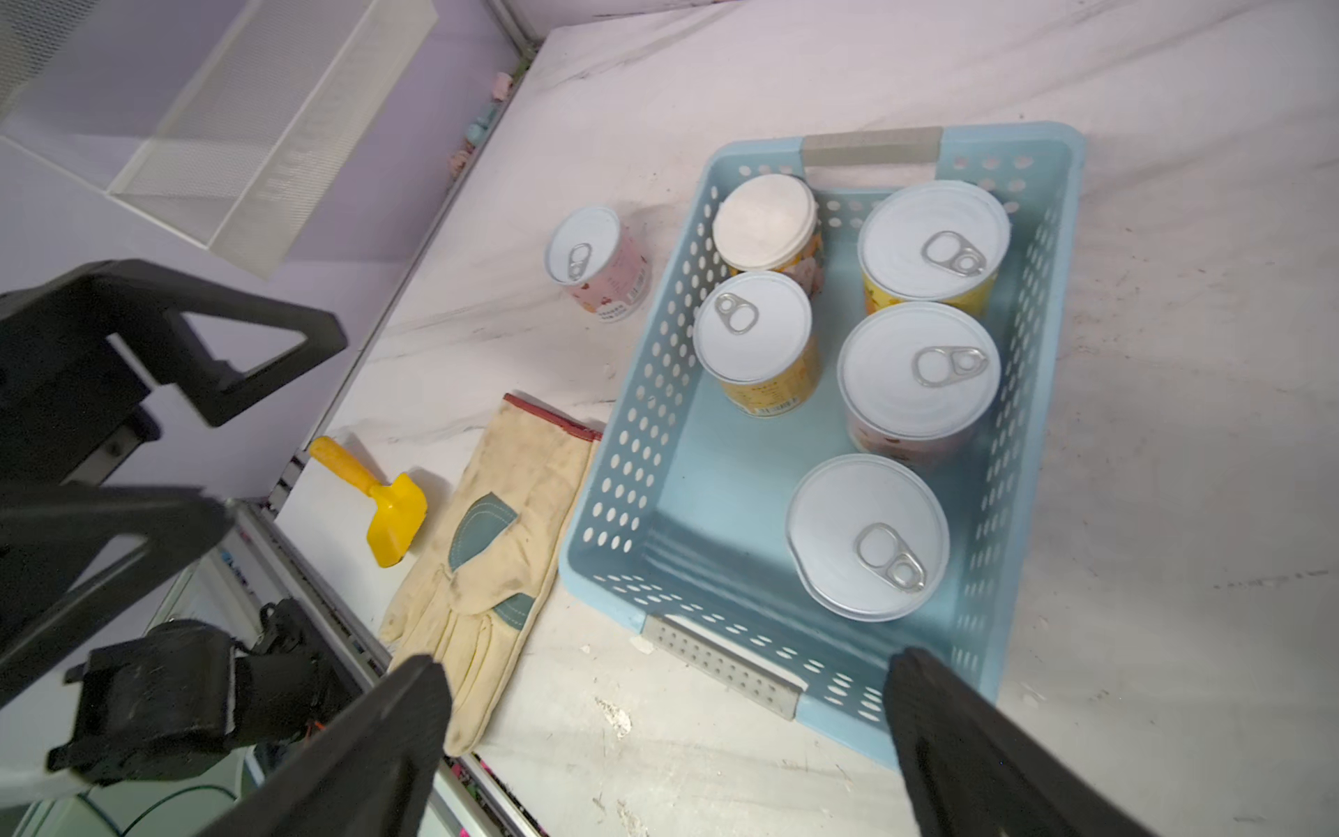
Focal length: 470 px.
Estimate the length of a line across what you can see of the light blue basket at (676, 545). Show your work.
Real size ~ 21.1 cm
Opposite edges: (628, 376), (1040, 457)
Apparent size = sqrt((1040 - 628)**2 + (457 - 376)**2) = 420 px
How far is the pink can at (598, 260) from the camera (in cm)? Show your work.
Real size ~ 9.2 cm
Opposite edges: (561, 223), (639, 301)
Apparent size = sqrt((639 - 561)**2 + (301 - 223)**2) = 110 px
Depth = focal length * real size / apparent size = 470 * 9.2 / 110 = 39.3 cm
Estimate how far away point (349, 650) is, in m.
0.435
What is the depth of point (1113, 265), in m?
0.282
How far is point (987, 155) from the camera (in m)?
0.259
